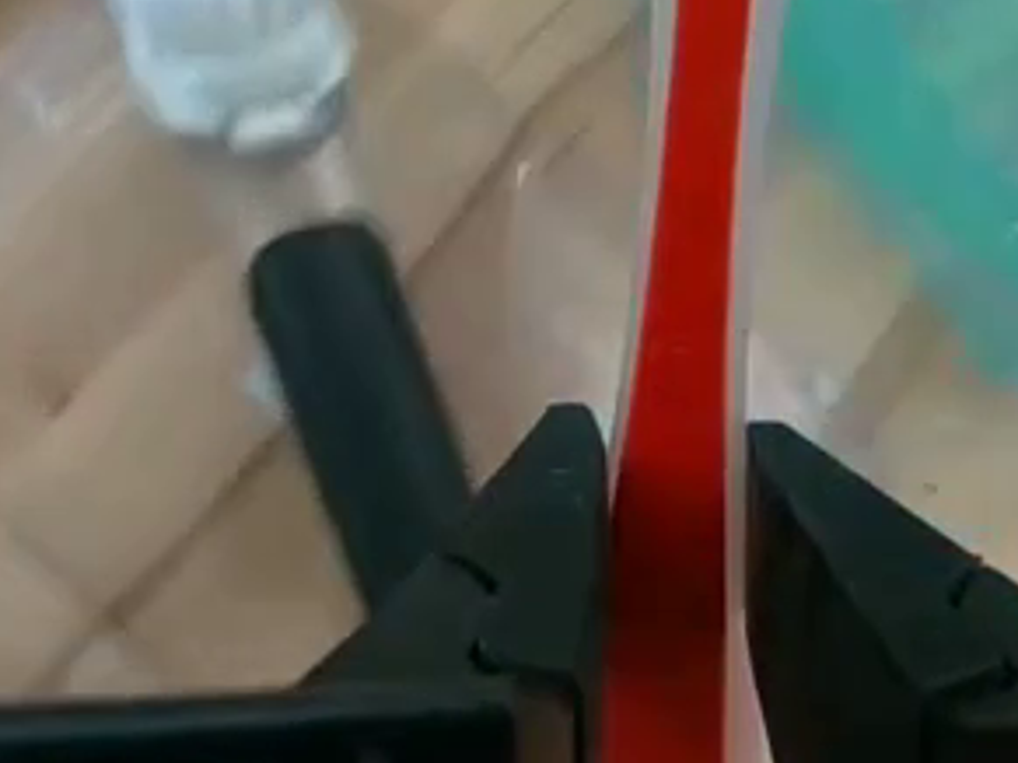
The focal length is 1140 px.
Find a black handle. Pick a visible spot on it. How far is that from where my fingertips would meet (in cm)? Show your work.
Where the fingertips would meet: pixel (688, 467), depth ≈ 11.0 cm
Black handle: pixel (376, 432), depth ≈ 23.2 cm
Forward = object depth - fingertip depth = 23.2 - 11.0 = 12.2 cm
Right of the fingertips ≈ -5.3 cm
Down from the fingertips ≈ 1.4 cm
Total distance = sqrt(forward^2 + right^2 + down^2) = sqrt(12.2^2 + (-5.3)^2 + 1.4^2) = 13.4 cm
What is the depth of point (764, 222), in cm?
28.0
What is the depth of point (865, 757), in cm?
7.0
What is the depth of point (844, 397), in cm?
27.7
